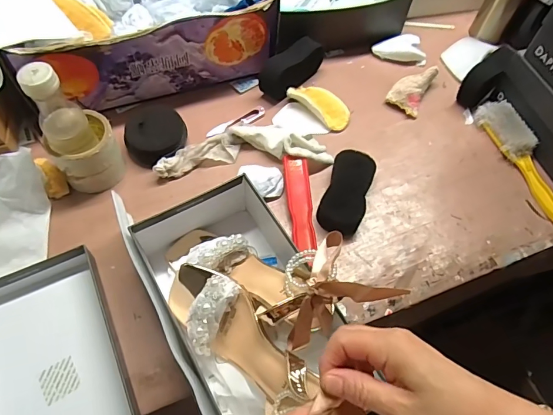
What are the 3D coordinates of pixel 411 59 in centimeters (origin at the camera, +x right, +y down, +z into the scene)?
(24.0, -26.4, 73.6)

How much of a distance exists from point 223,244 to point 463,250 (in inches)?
12.78

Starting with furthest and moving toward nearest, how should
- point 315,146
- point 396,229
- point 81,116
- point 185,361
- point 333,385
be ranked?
point 315,146, point 396,229, point 81,116, point 185,361, point 333,385

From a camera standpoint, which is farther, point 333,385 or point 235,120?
point 235,120

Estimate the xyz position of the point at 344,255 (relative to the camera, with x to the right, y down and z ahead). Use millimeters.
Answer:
(92, 65, 557)

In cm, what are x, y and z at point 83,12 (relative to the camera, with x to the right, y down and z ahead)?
(-30.4, -30.6, 62.8)

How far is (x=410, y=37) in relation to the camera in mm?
752

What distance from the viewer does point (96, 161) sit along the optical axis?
539 millimetres

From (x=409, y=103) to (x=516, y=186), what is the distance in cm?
20.7

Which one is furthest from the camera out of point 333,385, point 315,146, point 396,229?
point 315,146

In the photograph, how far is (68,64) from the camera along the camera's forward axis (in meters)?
0.565

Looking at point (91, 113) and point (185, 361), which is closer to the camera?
point (185, 361)

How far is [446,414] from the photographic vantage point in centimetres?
26.5

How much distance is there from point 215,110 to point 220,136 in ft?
0.236

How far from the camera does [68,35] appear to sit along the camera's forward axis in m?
0.604

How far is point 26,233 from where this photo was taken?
0.546m

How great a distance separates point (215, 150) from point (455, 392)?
466 millimetres

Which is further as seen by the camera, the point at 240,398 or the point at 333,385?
the point at 240,398

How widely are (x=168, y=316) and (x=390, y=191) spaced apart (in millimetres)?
368

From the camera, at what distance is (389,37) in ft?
2.470

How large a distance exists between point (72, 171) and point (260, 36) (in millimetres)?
353

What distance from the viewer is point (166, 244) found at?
0.537 m

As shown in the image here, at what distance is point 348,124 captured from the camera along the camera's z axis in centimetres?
67.5
